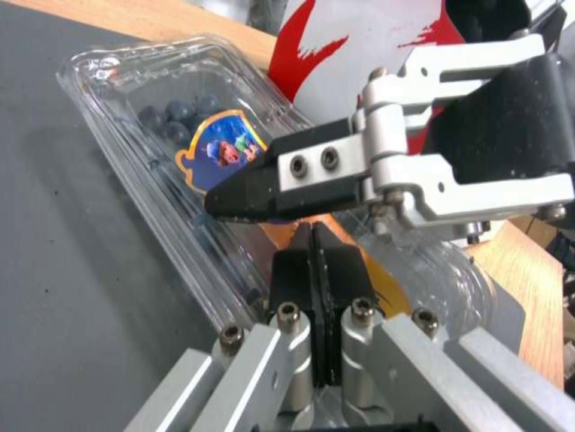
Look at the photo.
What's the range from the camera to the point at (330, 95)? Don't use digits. Thirty-three centimetres
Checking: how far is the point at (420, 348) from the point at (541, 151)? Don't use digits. Eight centimetres
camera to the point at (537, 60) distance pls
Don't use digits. Eleven centimetres
